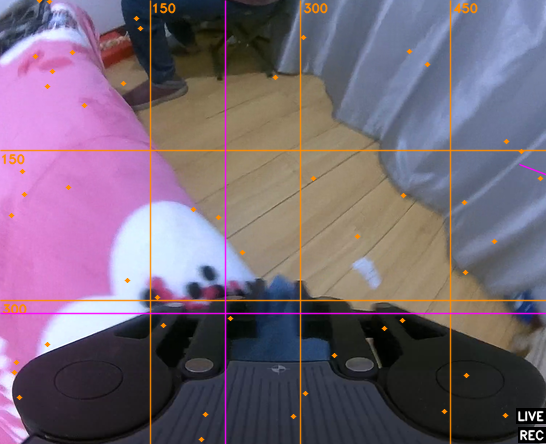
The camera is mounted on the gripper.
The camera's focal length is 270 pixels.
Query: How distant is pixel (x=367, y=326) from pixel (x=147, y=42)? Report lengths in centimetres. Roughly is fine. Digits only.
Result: 102
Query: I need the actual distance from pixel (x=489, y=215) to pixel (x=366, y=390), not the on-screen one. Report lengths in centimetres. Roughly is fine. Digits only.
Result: 91
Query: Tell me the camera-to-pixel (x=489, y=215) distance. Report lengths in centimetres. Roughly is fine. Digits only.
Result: 67
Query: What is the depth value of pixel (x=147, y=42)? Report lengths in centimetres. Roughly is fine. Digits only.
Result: 71
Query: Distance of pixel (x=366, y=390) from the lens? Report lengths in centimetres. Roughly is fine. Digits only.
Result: 5
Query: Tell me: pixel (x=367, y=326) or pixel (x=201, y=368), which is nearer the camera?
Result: pixel (x=201, y=368)
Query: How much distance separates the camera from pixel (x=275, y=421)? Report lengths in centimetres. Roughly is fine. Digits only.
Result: 5
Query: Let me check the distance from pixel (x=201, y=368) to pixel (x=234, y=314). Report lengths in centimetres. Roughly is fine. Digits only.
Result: 3
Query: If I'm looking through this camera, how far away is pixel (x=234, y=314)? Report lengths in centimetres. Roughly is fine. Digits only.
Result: 10
